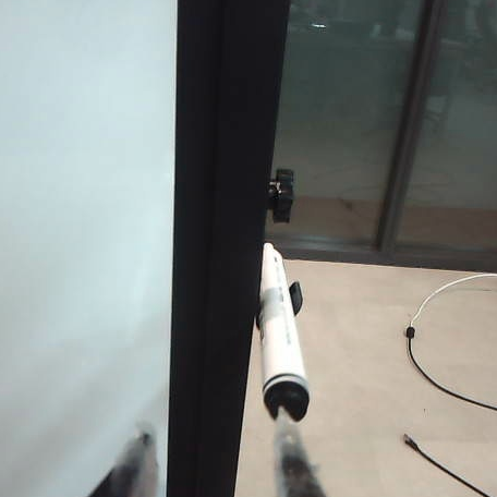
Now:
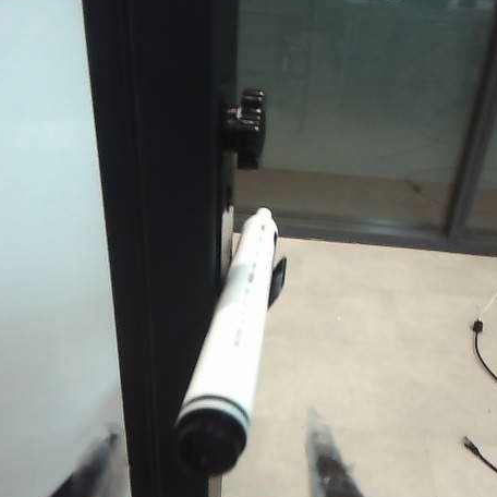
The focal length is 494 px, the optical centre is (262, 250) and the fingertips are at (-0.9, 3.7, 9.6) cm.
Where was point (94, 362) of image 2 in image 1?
[147, 370]
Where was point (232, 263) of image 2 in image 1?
[263, 287]
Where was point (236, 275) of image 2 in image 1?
[271, 296]
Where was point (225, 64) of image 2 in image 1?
[270, 154]
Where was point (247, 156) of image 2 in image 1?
[281, 214]
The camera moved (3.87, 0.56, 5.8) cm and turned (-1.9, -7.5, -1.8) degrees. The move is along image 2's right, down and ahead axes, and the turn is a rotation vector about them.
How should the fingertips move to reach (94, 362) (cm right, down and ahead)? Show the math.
Same point in image 1: (147, 370)
Lens distortion: small
Corrected for the turn = (147, 370) rotated by (1.9, 7.5, 1.8) degrees = (211, 348)
Disparity in x = 211 - 94 = 117 px
Pixels from centre = 211 - 262 = -51 px
Depth = (focal length * move right - pixels from centre * move ahead) / disparity = (494 * 3.87 - (-51) * 5.8) / 117 = (1911.78 - (-295.8)) / 117 = 2207.58 / 117 = 18.9 cm
Right of the camera = (x - centre x) * depth / focal length = (94 - 262) * 18.9 / 494 = -6.4 cm
Down from the camera = (y - centre y) * depth / focal length = (362 - 250) * 18.9 / 494 = 4.3 cm
From the fingertips = (right, down, depth) - fingertips = (-6.4, 4.3, 18.9) - (-0.9, 3.7, 9.6) = (-5.5, 0.6, 9.3) cm
If I closed now, would that point be between the fingertips? no
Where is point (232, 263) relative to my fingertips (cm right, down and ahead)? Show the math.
Same point in image 1: (263, 287)
Lens distortion: small
Corrected for the turn = (263, 287) rotated by (1.9, 7.5, 1.8) degrees = (327, 272)
Disparity in x = 327 - 232 = 95 px
Pixels from centre = 327 - 262 = 65 px
Depth = (focal length * move right - pixels from centre * move ahead) / disparity = (494 * 3.87 - 65 * 5.8) / 95 = (1911.78 - 377) / 95 = 1534.78 / 95 = 16.2 cm
Right of the camera = (x - centre x) * depth / focal length = (232 - 262) * 16.2 / 494 = -1.0 cm
Down from the camera = (y - centre y) * depth / focal length = (263 - 250) * 16.2 / 494 = 0.4 cm
From the fingertips = (right, down, depth) - fingertips = (-1.0, 0.4, 16.2) - (-0.9, 3.7, 9.6) = (-0.1, -3.3, 6.6) cm
If I closed now, would that point be between the fingertips? no
